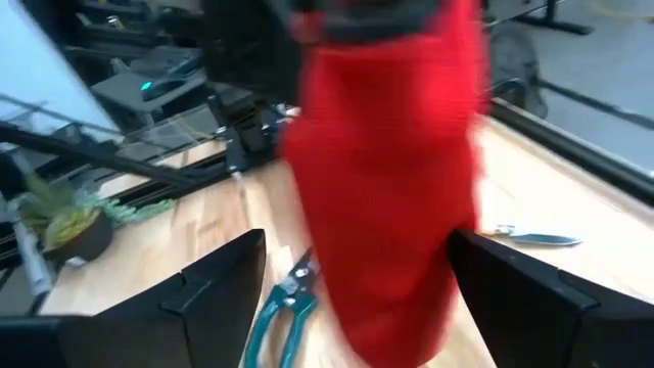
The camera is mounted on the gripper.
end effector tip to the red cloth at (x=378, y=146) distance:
0.037 m
